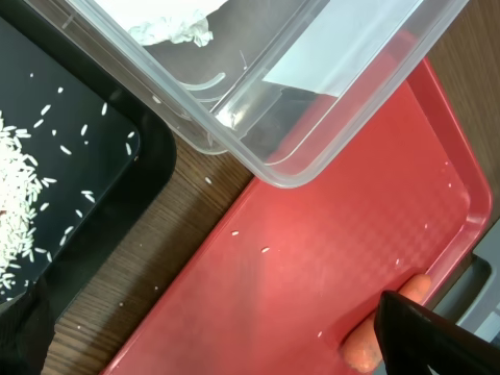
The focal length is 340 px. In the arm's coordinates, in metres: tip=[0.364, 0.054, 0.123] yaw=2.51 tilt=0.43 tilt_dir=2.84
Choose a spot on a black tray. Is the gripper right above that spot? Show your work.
Black tray: at (121, 156)
Going straight down, the gripper lands at: (128, 180)
Gap right in the picture ~ -0.003 m
Gap up in the picture ~ 0.015 m
Picture right, in the arm's axes = (cos(yaw), sin(yaw)) = (cos(2.51), sin(2.51)) = (-0.807, 0.590)
Picture up, in the arm's axes = (-sin(yaw), cos(yaw)) = (-0.590, -0.807)
Move = gap right * picture right + gap up * picture up = -0.003 * (-0.807, 0.590) + 0.015 * (-0.590, -0.807) = (-0.006, -0.014) m
Goal = tip + move = (0.364, 0.054) + (-0.006, -0.014) = (0.358, 0.040) m
Distance to move = sqrt((-0.006)**2 + (-0.014)**2) = 0.015 m
Lined up (within 0.02 m)? 0.015 < 0.02, so yes
